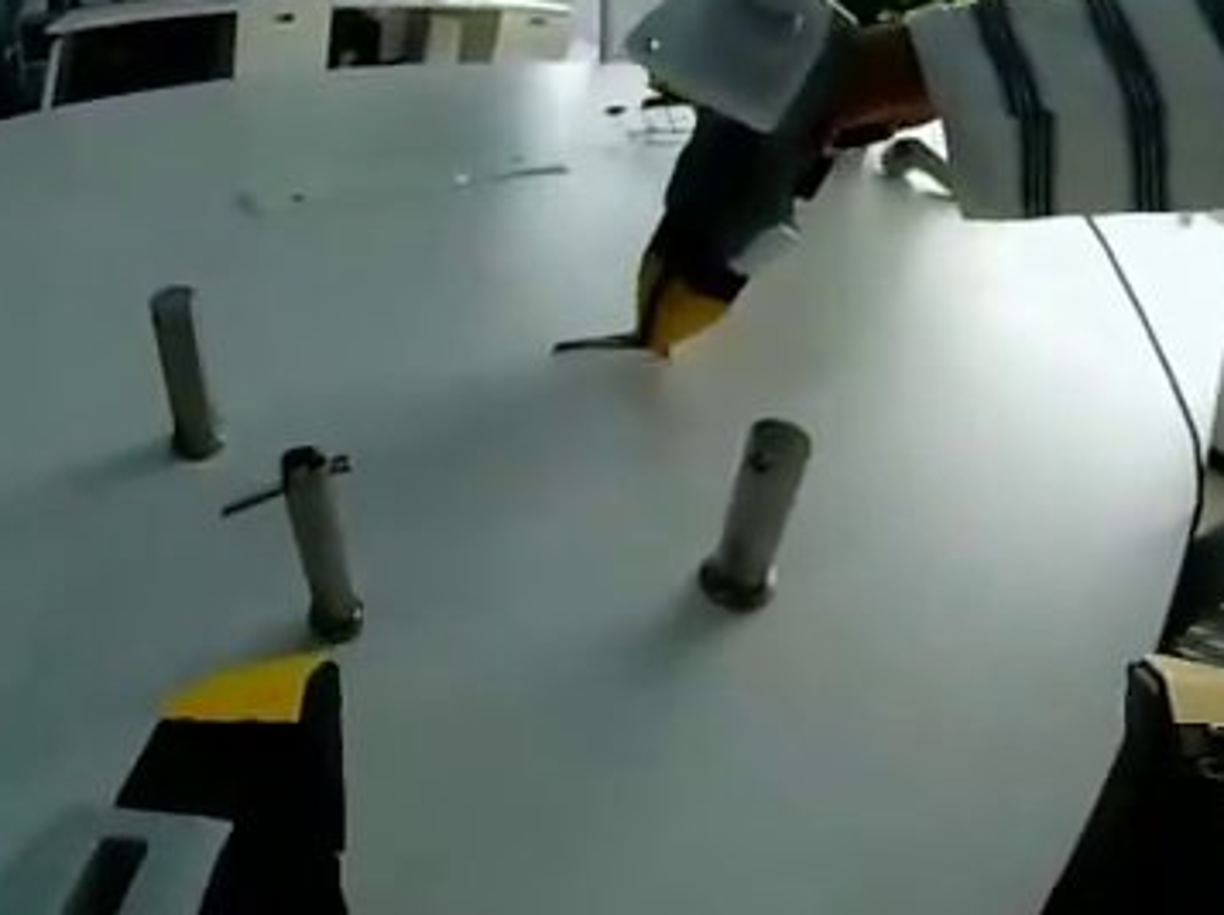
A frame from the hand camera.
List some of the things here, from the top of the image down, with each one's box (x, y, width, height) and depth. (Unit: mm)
metal cylinder: [151, 284, 72, 179]; 227 mm
metal cylinder: [699, 418, 114, 192]; 233 mm
metal cylinder: [281, 449, 82, 192]; 159 mm

